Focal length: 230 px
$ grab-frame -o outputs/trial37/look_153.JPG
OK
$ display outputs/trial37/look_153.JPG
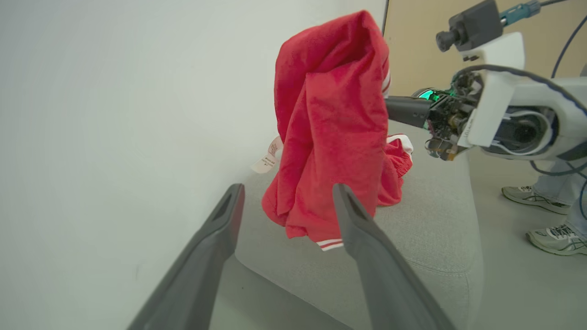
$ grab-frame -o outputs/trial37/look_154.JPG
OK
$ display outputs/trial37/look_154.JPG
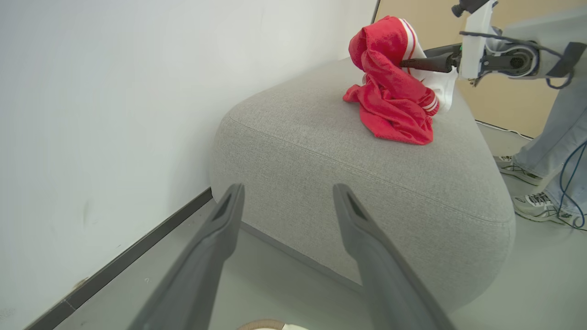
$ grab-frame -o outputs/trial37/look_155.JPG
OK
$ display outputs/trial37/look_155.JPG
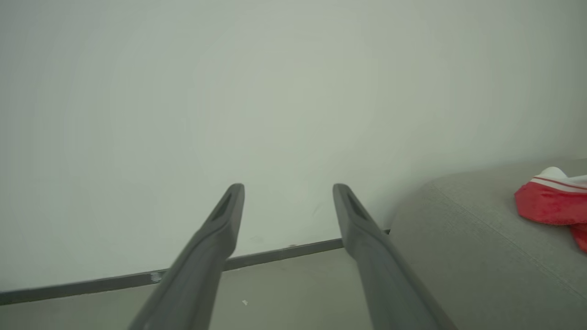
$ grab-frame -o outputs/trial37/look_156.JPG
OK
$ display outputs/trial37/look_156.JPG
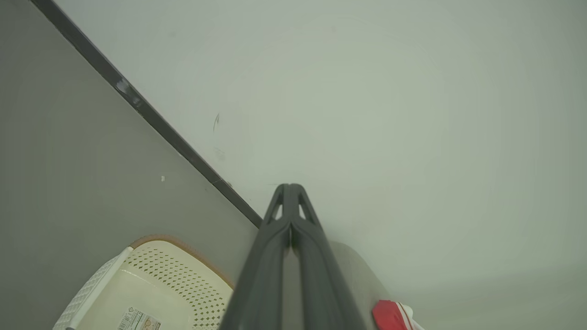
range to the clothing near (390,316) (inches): 21
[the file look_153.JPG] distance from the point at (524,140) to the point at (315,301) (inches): 18
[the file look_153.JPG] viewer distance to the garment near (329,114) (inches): 7
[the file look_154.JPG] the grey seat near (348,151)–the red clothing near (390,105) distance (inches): 4
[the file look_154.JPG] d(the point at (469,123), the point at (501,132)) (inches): 54
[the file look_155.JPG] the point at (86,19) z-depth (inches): 12
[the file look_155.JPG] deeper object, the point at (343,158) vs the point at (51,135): point at (343,158)
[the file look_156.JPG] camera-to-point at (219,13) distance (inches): 17
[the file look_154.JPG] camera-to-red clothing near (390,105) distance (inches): 14
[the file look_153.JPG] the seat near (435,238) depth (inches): 15
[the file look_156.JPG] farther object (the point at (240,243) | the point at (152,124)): point at (240,243)
